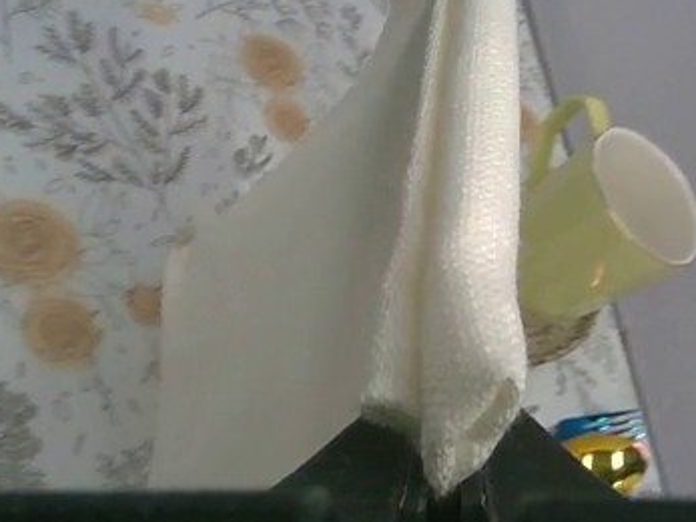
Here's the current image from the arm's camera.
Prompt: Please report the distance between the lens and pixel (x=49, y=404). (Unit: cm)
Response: 32.5 cm

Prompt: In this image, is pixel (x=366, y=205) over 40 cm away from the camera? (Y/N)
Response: N

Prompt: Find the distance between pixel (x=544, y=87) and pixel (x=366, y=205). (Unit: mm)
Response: 448 mm

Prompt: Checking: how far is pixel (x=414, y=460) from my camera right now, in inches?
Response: 3.5 in

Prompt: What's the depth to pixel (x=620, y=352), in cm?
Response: 51.6 cm

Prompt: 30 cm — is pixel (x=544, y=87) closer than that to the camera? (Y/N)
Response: N

